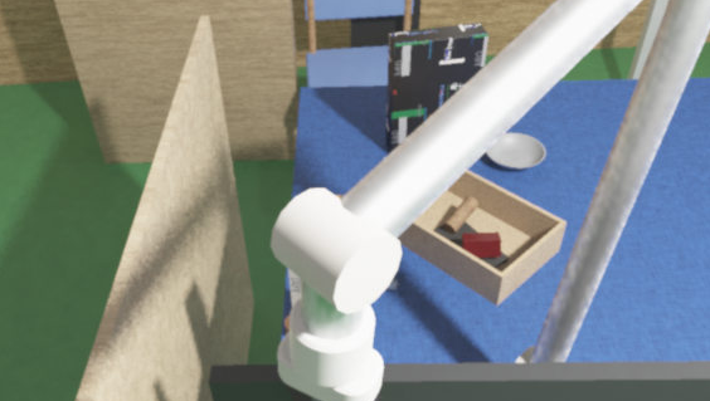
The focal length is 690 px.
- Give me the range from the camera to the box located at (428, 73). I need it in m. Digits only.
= 1.48
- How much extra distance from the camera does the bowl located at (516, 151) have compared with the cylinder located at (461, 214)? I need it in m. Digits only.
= 0.23
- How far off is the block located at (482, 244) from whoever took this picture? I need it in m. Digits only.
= 1.30
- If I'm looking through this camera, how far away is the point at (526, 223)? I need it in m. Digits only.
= 1.37
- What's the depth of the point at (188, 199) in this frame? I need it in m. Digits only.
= 1.44
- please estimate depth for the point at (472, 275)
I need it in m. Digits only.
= 1.26
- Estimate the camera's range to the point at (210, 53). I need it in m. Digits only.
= 1.73
